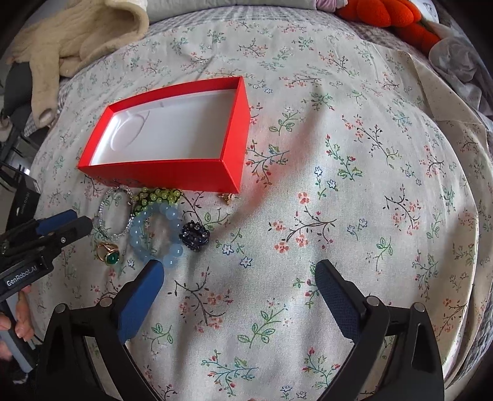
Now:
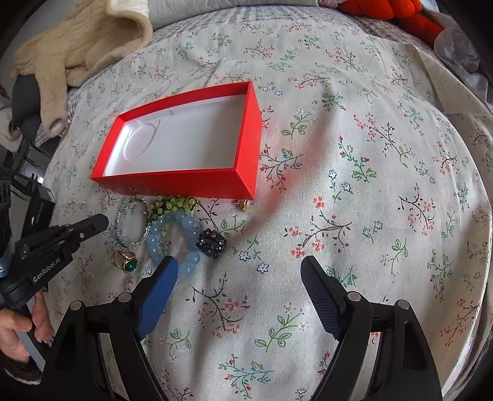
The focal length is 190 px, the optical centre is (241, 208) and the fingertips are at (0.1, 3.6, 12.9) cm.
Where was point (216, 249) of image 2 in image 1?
[199, 241]
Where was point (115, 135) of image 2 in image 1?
[104, 125]
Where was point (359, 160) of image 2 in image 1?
[346, 159]
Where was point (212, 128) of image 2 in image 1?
[200, 121]
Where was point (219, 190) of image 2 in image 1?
[205, 182]
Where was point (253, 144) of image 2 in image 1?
[240, 138]
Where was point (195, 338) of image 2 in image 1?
[177, 333]
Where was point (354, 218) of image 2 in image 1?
[339, 215]
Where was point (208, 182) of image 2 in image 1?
[193, 173]
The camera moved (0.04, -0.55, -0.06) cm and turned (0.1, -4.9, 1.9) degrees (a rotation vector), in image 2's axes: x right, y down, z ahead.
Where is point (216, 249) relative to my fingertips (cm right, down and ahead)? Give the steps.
Match in image 1: (199, 241)
Lens distortion: small
Corrected for the turn = (199, 241) rotated by (-0.1, 4.9, -1.9) degrees = (217, 242)
Disparity in y = 242 - 249 = -7 px, too small to triangulate
Depth by eye ≈ 15.4 cm
Right of the camera = (x - centre x) × depth / focal length = (216 - 241) × 15.4 / 190 = -2.0 cm
Down from the camera = (y - centre y) × depth / focal length = (249 - 208) × 15.4 / 190 = 3.3 cm
From the fingertips = (right, down, depth) - fingertips = (-2.0, 3.3, 15.4) - (0.1, 3.6, 12.9) = (-2.1, -0.3, 2.5) cm
If I closed now, would that point be between the fingertips? no
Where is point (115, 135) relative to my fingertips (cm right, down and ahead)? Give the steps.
Match in image 1: (104, 125)
Lens distortion: too large to triangulate
Depth by eye ≈ 19.1 cm
Right of the camera ≈ -16.1 cm
Down from the camera ≈ -9.4 cm
From the fingertips = (right, down, depth) - fingertips = (-16.1, -9.4, 19.1) - (0.1, 3.6, 12.9) = (-16.2, -13.0, 6.2) cm
If I closed now, would that point be between the fingertips? no
